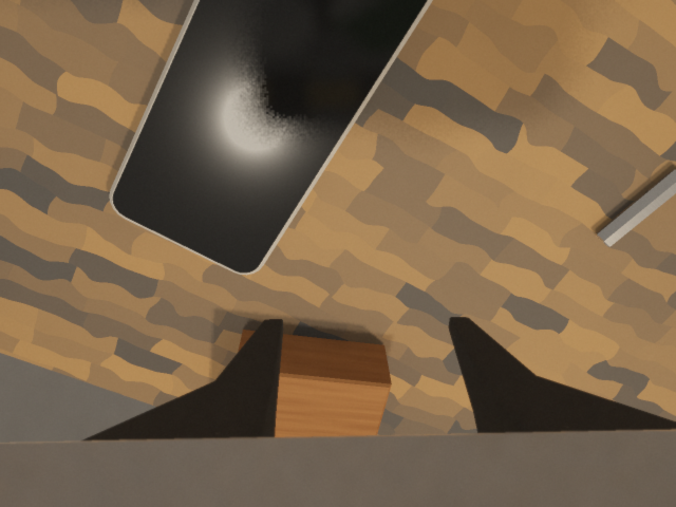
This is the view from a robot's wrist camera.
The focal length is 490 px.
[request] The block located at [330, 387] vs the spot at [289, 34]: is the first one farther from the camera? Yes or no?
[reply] yes
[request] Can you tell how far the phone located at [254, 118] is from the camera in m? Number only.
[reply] 0.206
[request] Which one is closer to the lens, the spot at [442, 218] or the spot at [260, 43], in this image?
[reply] spot at [260, 43]
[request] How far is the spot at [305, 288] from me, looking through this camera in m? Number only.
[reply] 0.257
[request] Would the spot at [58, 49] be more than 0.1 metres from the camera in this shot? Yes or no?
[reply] yes
